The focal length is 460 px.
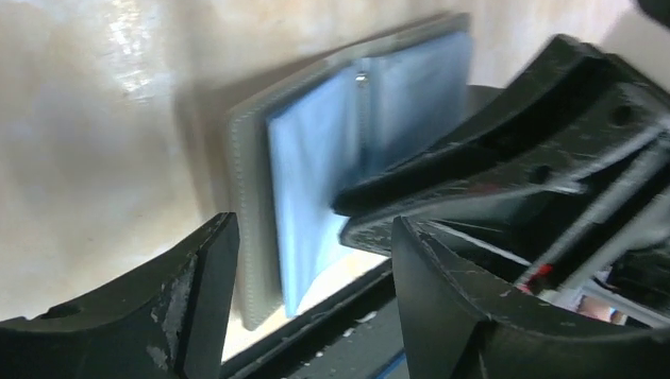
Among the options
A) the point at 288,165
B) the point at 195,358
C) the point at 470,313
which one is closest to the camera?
the point at 470,313

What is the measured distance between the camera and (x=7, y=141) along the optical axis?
112 millimetres

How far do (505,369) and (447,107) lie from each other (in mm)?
193

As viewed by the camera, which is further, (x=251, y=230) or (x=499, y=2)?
(x=499, y=2)

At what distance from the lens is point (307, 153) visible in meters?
0.177

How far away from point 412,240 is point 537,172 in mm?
73

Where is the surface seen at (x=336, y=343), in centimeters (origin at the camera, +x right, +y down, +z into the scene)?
(0.0, 8.9, 27.2)

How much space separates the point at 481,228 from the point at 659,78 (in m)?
0.086

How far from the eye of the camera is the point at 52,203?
0.412ft

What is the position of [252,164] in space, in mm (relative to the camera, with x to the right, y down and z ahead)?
(-32, -10, 174)

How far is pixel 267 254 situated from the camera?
0.649ft

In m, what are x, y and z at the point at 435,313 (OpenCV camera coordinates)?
(0.020, 0.025, 0.096)

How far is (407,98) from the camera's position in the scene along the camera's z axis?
21.3 cm

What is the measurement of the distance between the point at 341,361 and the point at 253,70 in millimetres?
194

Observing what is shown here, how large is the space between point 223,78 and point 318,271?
0.328 ft

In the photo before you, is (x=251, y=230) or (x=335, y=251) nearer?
(x=251, y=230)

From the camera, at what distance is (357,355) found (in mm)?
294

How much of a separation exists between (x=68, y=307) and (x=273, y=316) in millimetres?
153

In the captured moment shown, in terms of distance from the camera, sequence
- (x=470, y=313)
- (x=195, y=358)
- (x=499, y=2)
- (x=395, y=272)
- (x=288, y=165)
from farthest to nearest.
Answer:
(x=499, y=2)
(x=288, y=165)
(x=395, y=272)
(x=195, y=358)
(x=470, y=313)

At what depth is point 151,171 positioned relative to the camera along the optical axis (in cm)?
14.5

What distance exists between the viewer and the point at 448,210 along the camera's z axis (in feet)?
0.600

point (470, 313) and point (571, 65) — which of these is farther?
point (571, 65)

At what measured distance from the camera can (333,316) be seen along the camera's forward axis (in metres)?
0.272
